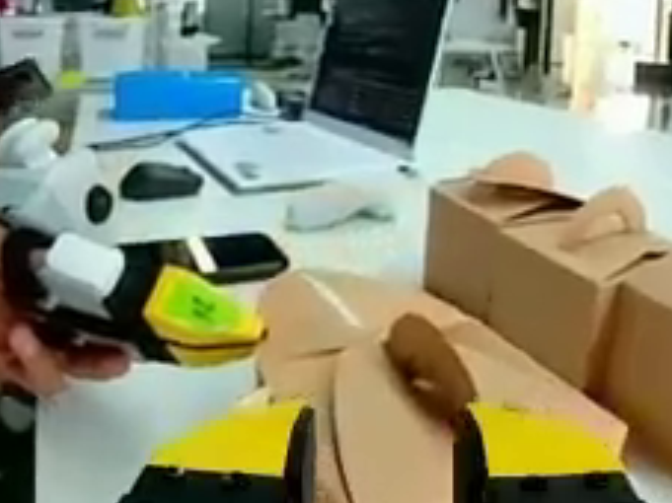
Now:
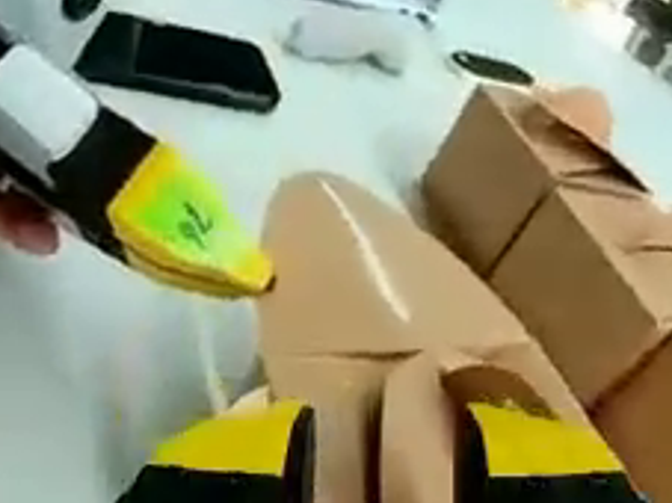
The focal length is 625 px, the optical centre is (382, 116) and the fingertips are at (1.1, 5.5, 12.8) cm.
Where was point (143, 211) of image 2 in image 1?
[166, 307]
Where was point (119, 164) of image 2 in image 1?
[147, 283]
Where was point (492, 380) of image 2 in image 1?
[443, 358]
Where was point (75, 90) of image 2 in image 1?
[110, 253]
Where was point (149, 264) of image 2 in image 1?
[184, 350]
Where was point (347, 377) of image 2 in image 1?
[328, 373]
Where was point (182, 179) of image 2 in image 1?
[190, 283]
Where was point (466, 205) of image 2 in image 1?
[455, 284]
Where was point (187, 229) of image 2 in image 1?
[198, 312]
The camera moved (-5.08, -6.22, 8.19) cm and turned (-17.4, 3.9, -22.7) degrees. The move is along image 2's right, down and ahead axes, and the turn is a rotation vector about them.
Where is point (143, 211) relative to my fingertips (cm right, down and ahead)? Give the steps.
In image 1: (166, 307)
Lens distortion: significant, but it mostly cancels in the depth
With the camera's turn undone = (166, 307) rotated by (17.4, -3.9, 22.7) degrees = (103, 13)
Shift in y = 13 - 211 = -198 px
Pixels from centre = 13 - 116 = -103 px
Depth = (focal length * move down - pixels from centre * move ahead) / shift = (625 * (-6.22) - (-103) * 8.19) / (-198) = (-3887.5 - (-843.57)) / (-198) = -3043.93 / (-198) = 15.4 cm
Right of the camera: about -6.3 cm
Down from the camera: about 2.5 cm
From the fingertips = (right, down, depth) - fingertips = (-6.3, 2.5, 15.4) - (1.1, 5.5, 12.8) = (-7.4, -3.0, 2.6) cm
Between the fingers? no
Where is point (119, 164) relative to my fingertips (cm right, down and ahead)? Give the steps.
In image 1: (147, 283)
Lens distortion: significant, but it mostly cancels in the depth
With the camera's turn undone = (147, 283) rotated by (17.4, -3.9, 22.7) degrees = (91, -17)
Shift in y = -17 - 164 = -181 px
Pixels from centre = -17 - 116 = -133 px
Depth = (focal length * move down - pixels from centre * move ahead) / shift = (625 * (-6.22) - (-133) * 8.19) / (-181) = (-3887.5 - (-1089.27)) / (-181) = -2798.23 / (-181) = 15.5 cm
Right of the camera: about -7.0 cm
Down from the camera: about 1.3 cm
From the fingertips = (right, down, depth) - fingertips = (-7.0, 1.3, 15.5) - (1.1, 5.5, 12.8) = (-8.1, -4.2, 2.7) cm
Between the fingers? no
